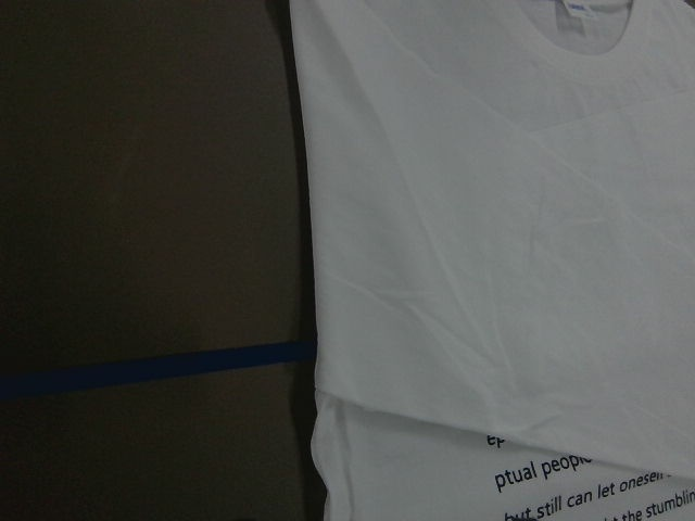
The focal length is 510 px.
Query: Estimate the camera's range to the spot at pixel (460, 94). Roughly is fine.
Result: 33 cm
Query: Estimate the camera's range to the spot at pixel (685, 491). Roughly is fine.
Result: 34 cm
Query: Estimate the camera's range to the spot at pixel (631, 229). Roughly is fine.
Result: 37 cm
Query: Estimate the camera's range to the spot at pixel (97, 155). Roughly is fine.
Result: 24 cm
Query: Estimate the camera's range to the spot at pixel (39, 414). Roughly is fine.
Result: 21 cm
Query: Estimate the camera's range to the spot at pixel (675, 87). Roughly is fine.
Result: 43 cm
